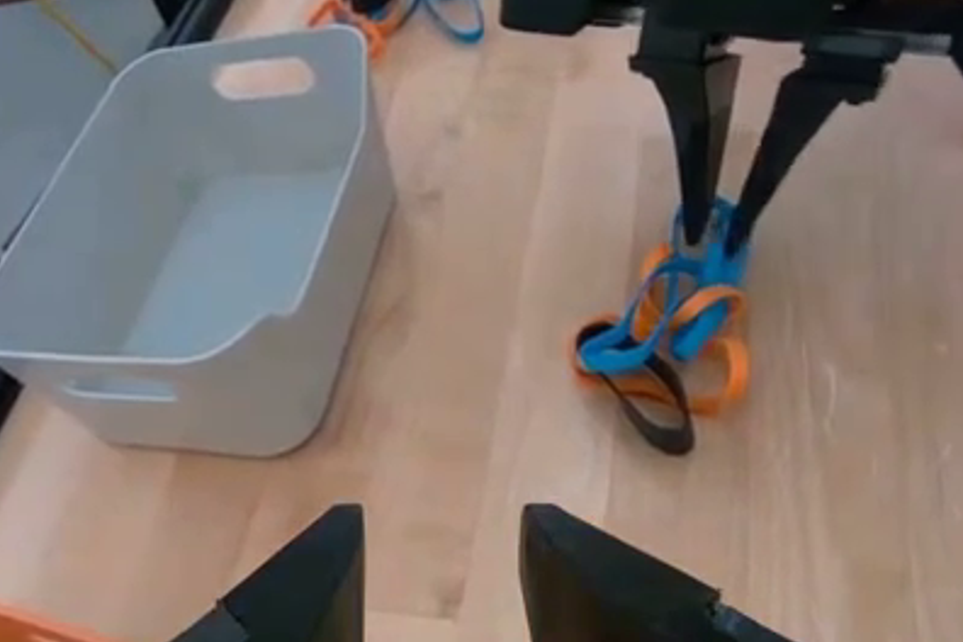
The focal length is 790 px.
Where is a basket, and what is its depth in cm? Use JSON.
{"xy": [164, 310], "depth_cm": 41.1}
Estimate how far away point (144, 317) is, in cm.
41.3
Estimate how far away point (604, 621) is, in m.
0.079
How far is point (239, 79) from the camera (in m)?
0.417
